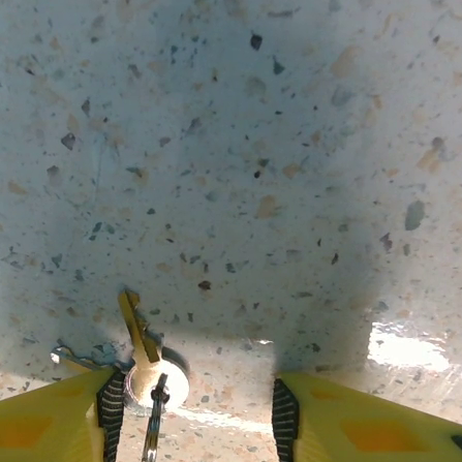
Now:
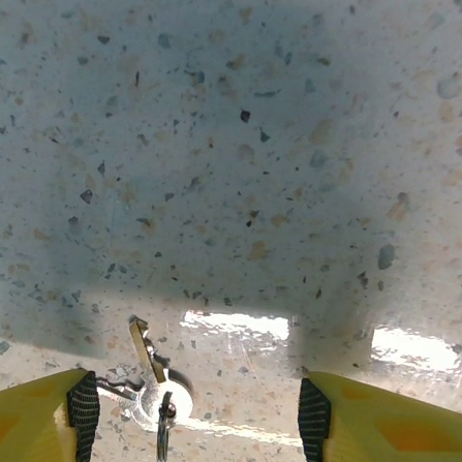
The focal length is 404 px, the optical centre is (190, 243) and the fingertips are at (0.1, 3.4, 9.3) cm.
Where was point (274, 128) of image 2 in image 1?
[290, 57]
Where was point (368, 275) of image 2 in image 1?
[392, 237]
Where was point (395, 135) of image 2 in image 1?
[433, 66]
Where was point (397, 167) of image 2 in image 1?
[433, 107]
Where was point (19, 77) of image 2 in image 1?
out of view
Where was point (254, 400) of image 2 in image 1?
[258, 381]
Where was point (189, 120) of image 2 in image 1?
[190, 46]
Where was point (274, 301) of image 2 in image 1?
[283, 267]
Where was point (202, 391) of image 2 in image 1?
[200, 371]
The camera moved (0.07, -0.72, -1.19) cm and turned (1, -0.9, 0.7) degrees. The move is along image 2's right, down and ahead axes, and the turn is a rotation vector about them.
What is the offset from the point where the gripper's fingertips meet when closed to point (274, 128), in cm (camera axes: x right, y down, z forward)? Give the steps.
In image 1: (290, 57)
Lens distortion: small
Without the rotation = (290, 57) rotated by (-1, 0.9, -0.7) degrees = (294, 64)
Parallax in y = 64 - 128 = -64 px
Pixels from centre = 64 - 243 = -179 px
Depth = (focal length · move down - pixels from centre · move ahead) / parallax = (404 · (-0.72) - (-179) · (-1.19)) / (-64) = (-290.88 - 213.01) / (-64) = -503.89 / (-64) = 7.9 cm
Right of the camera = (x - centre x) · depth / focal length = (274 - 190) · 7.9 / 404 = 1.6 cm
Down from the camera = (y - centre y) · depth / focal length = (128 - 243) · 7.9 / 404 = -2.2 cm
Offset = (right, down, depth) - fingertips = (1.6, -2.2, 7.9) - (0.1, 3.4, 9.3) = (1.5, -5.6, -1.4) cm
Would closing now pinch that exact spot? no
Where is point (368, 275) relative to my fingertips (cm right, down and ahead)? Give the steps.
In image 1: (392, 237)
Lens distortion: small
Without the rotation = (392, 237) rotated by (-1, 0.9, -0.7) degrees = (400, 242)
Parallax in y = 242 - 275 = -33 px
Pixels from centre = 242 - 243 = -1 px
Depth = (focal length · move down - pixels from centre · move ahead) / parallax = (404 · (-0.72) - (-1) · (-1.19)) / (-33) = (-290.88 - 1.19) / (-33) = -292.07 / (-33) = 8.9 cm
Right of the camera = (x - centre x) · depth / focal length = (368 - 190) · 8.9 / 404 = 3.9 cm
Down from the camera = (y - centre y) · depth / focal length = (275 - 243) · 8.9 / 404 = 0.7 cm
Offset = (right, down, depth) - fingertips = (3.9, 0.7, 8.9) - (0.1, 3.4, 9.3) = (3.8, -2.7, -0.4) cm
Would closing now pinch that exact spot? no
